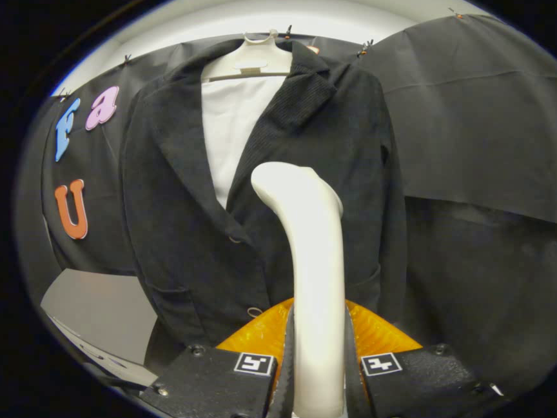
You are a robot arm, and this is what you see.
depth at the surface at (314,157): 23 cm.
pixel of the dark corduroy jacket: (189,241)
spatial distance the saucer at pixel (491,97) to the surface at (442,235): Can't see any saucer.
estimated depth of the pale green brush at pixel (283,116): Not found.
camera depth of the surface at (450,328): 34 cm.
